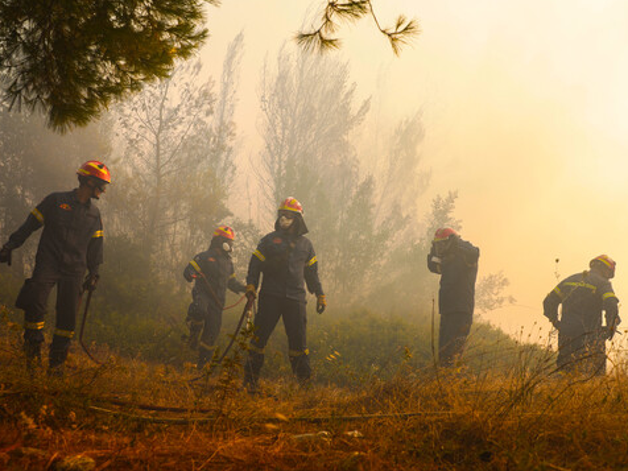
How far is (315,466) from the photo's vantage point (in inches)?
81.1

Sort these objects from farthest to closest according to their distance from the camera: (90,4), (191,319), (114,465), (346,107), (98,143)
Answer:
(346,107), (98,143), (191,319), (90,4), (114,465)

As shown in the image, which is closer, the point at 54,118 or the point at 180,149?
the point at 54,118

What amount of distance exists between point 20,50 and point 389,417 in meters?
4.30

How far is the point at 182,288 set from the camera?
49.3 feet

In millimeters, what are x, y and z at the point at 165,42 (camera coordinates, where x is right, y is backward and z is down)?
(-1322, -3921, -1711)

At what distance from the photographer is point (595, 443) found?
242 centimetres

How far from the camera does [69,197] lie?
5.03 meters

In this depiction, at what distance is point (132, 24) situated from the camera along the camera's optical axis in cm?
367

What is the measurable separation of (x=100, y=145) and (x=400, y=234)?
1769cm

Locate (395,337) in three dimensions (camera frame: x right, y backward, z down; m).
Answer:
(1.92, -10.55, 2.42)

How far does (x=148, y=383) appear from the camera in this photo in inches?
170

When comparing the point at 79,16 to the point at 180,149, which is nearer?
the point at 79,16

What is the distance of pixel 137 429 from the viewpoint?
2606 mm

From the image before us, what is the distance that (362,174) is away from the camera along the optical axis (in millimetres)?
29173

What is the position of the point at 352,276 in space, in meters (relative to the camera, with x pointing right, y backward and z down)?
(1.68, -19.24, 1.78)

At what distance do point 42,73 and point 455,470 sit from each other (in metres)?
4.19

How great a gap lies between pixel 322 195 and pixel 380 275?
459 cm

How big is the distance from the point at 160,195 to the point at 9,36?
48.1 feet

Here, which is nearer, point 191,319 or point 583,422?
point 583,422

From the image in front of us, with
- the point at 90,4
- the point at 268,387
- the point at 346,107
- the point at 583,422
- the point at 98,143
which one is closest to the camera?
the point at 583,422

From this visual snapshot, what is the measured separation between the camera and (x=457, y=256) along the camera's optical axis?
6986 mm

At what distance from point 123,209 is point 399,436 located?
17.3 m
